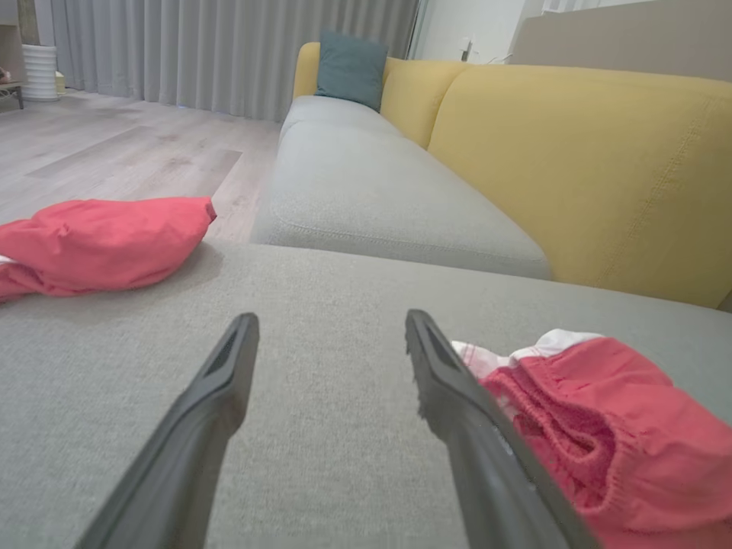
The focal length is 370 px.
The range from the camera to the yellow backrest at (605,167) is 71 cm.
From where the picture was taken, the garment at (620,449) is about 19 cm away.
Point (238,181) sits 178 cm from the camera.
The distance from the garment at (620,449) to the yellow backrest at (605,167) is 67 cm.
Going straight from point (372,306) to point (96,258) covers 24 cm.
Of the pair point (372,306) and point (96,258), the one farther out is point (372,306).
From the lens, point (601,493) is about 19 cm away.
